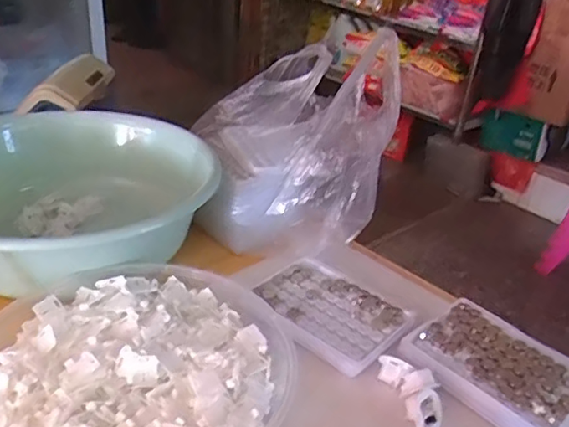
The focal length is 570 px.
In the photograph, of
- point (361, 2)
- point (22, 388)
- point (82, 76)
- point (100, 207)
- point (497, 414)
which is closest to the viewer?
point (22, 388)

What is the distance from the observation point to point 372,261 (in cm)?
62.6

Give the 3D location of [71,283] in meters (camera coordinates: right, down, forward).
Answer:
(-0.183, 0.060, 0.491)

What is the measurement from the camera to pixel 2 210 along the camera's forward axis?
0.61 metres

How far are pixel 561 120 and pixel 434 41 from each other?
0.62 meters

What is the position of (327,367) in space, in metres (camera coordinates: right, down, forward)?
(0.035, 0.125, 0.462)

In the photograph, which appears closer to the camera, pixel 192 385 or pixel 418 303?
pixel 192 385

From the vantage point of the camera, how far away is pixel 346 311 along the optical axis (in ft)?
1.68

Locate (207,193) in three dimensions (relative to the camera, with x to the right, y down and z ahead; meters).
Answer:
(-0.080, -0.020, 0.595)

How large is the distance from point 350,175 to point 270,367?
0.20 metres

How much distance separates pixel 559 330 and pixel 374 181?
1480 millimetres

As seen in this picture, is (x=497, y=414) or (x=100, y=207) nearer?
(x=497, y=414)

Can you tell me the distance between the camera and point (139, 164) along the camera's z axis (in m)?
0.67

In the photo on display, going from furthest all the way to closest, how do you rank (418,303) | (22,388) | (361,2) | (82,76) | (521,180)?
(361,2) → (521,180) → (82,76) → (418,303) → (22,388)

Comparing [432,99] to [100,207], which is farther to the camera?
[432,99]

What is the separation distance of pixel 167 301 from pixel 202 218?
17.2 cm

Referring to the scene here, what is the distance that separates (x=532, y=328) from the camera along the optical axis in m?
1.80

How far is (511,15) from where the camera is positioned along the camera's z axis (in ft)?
7.15

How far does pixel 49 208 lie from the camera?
644mm

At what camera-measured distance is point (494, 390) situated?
43.2 centimetres

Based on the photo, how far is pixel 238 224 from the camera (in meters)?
0.58

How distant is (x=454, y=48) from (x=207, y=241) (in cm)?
212.2

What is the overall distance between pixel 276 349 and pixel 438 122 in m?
2.23
